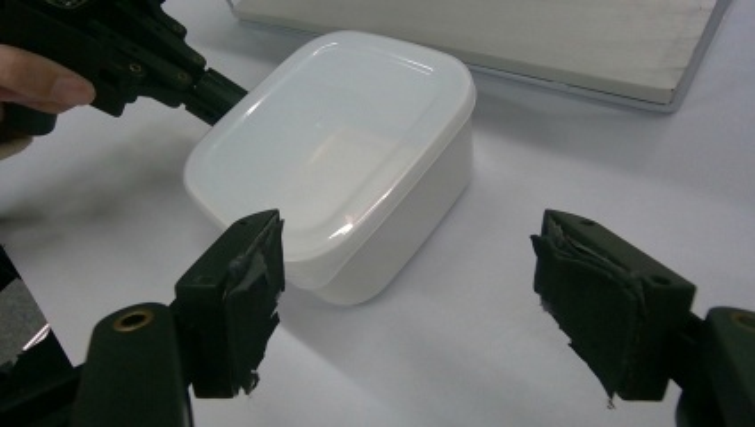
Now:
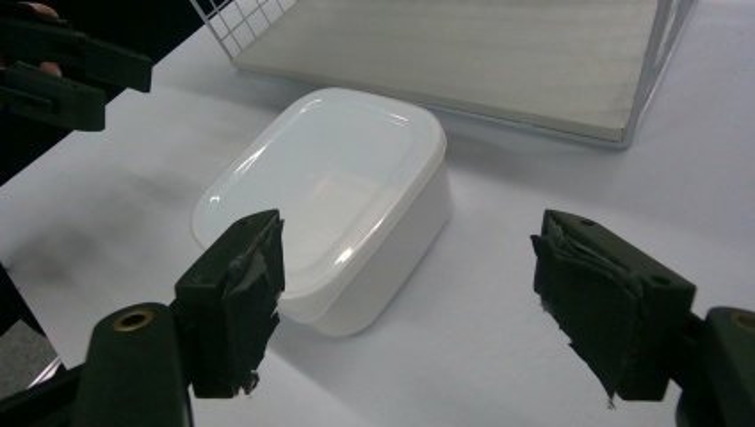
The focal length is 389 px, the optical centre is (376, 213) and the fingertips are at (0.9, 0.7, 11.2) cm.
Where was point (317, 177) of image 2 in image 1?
[326, 130]
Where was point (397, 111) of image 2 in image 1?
[424, 59]
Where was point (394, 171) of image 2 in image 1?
[412, 129]
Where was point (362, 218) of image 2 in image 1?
[373, 181]
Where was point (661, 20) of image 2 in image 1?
out of view
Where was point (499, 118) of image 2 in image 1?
[529, 76]
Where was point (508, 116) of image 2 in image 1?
[540, 74]
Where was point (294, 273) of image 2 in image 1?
[297, 234]
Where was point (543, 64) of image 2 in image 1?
[583, 17]
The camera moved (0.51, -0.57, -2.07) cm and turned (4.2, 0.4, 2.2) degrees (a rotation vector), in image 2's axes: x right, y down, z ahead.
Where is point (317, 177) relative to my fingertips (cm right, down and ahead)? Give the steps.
Match in image 1: (326, 130)
Lens distortion: small
With the camera's turn undone = (326, 130) rotated by (-4.2, -0.4, -2.2) degrees = (321, 161)
Parallax in y = 161 − 177 = -16 px
Pixels from centre = 161 − 213 = -52 px
Depth = (focal length × move down − pixels from centre × move ahead) / parallax = (389 × (-0.57) − (-52) × (-2.07)) / (-16) = (-221.73 − 107.64) / (-16) = -329.37 / (-16) = 20.6 cm
Right of the camera = (x − centre x) × depth / focal length = (317 − 376) × 20.6 / 389 = -3.1 cm
Down from the camera = (y − centre y) × depth / focal length = (177 − 213) × 20.6 / 389 = -1.9 cm
Offset = (right, down, depth) − fingertips = (-3.1, -1.9, 20.6) − (0.9, 0.7, 11.2) = (-4.0, -2.6, 9.4) cm
Would the fingertips close on that exact spot? no
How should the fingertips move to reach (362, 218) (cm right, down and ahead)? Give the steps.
Match in image 1: (373, 181)
Lens distortion: small
With the camera's turn undone = (373, 181) rotated by (-4.2, -0.4, -2.2) degrees = (370, 210)
Parallax in x = 370 − 362 = 8 px, too small to triangulate
Depth ≈ 17.4 cm
Right of the camera = (x − centre x) × depth / focal length = (362 − 376) × 17.4 / 389 = -0.6 cm
Down from the camera = (y − centre y) × depth / focal length = (218 − 213) × 17.4 / 389 = 0.2 cm
Offset = (right, down, depth) − fingertips = (-0.6, 0.2, 17.4) − (0.9, 0.7, 11.2) = (-1.5, -0.5, 6.2) cm
Would the fingertips close on that exact spot? no
